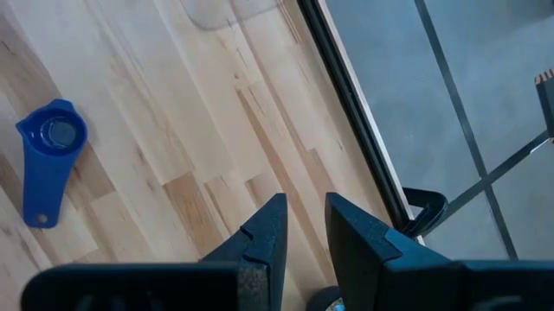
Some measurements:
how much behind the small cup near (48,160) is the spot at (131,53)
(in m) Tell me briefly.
Roughly 0.047 metres farther from the camera.
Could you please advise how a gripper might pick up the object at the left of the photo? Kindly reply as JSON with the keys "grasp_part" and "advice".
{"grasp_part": "handle", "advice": "Close the jaws gently across the sides of the handle and keep the open end level while lifting."}
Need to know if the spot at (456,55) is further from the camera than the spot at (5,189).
yes
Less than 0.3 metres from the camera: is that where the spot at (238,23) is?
no
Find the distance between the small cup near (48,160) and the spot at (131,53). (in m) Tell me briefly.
Best guess: 0.146 metres.
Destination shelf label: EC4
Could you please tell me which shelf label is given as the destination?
The destination shelf label is EC4.
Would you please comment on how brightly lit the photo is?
Somewhat dim, with soft highlights.
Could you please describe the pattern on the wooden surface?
The wooden surface has a pattern of long, narrow strips in lighter and darker brown tones.
